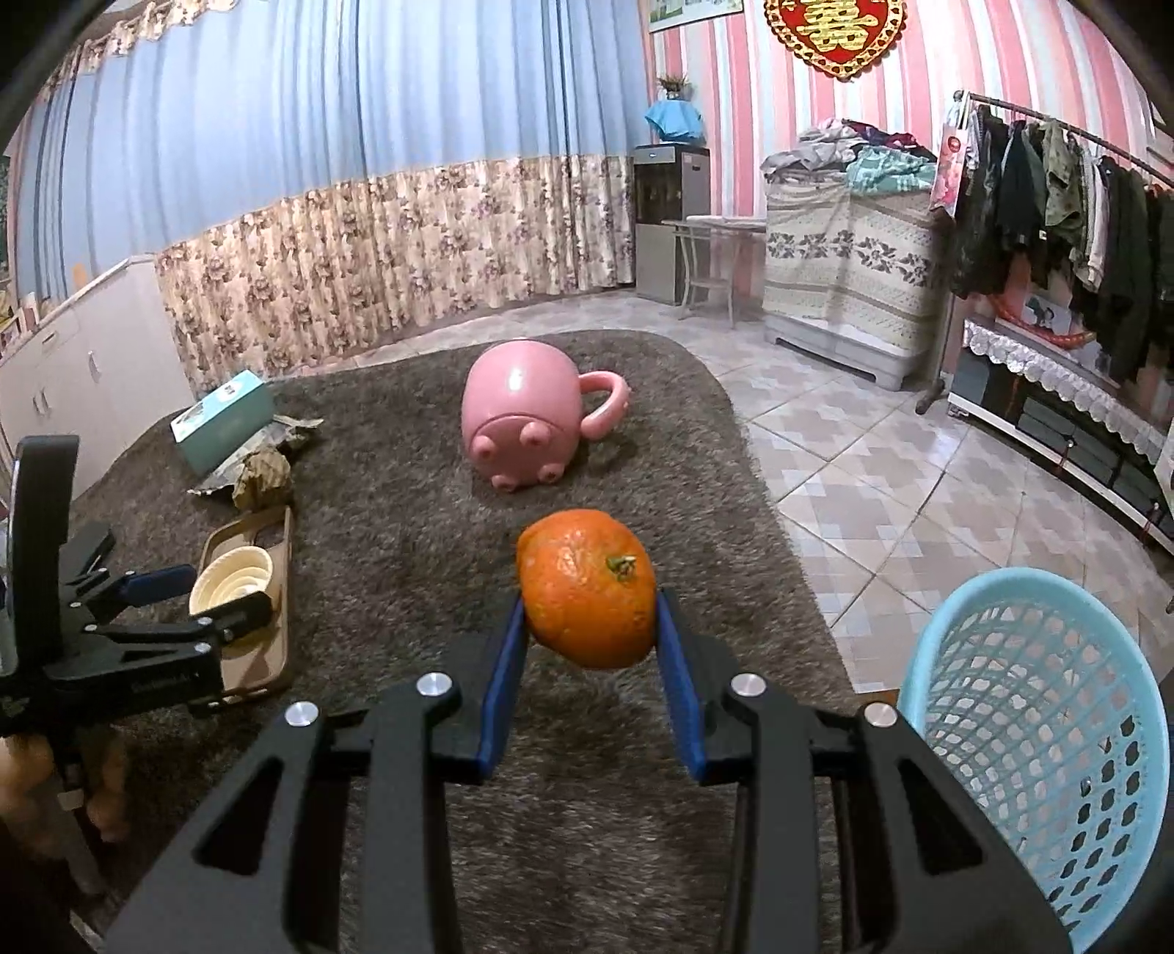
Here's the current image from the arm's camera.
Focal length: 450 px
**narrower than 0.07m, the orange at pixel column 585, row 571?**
yep

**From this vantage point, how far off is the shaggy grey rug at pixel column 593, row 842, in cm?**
About 11.1cm from the camera.

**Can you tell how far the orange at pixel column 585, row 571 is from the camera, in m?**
The depth is 0.106m.

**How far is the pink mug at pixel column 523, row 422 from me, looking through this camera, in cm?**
The camera is 24.0cm from the pink mug at pixel column 523, row 422.

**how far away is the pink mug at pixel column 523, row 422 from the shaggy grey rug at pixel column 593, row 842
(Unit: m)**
Estimated: 0.199m.

